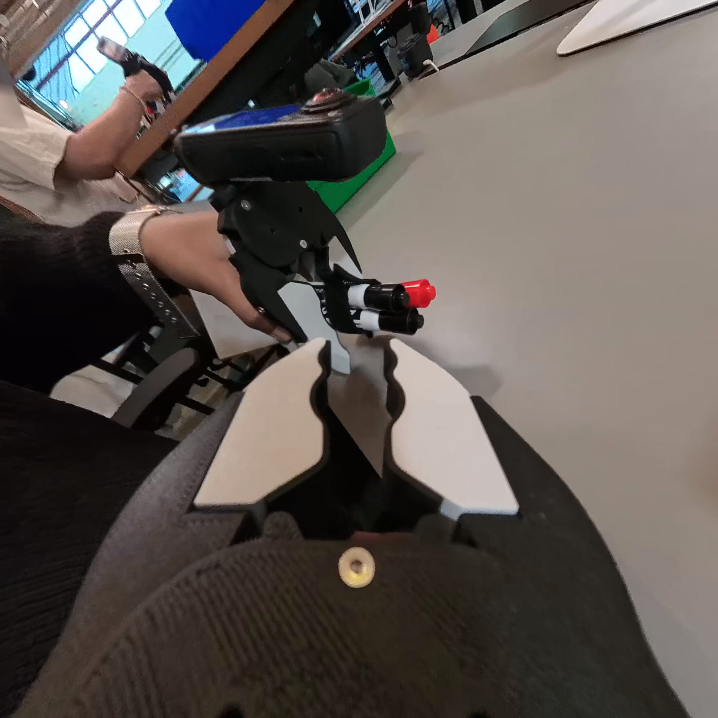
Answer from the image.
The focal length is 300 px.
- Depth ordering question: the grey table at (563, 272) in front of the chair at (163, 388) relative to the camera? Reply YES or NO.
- YES
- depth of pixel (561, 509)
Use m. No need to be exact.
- 0.06m
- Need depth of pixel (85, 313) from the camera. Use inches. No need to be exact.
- 9in
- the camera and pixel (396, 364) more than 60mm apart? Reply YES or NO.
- YES
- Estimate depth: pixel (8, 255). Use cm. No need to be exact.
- 22cm
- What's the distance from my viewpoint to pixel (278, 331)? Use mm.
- 228mm
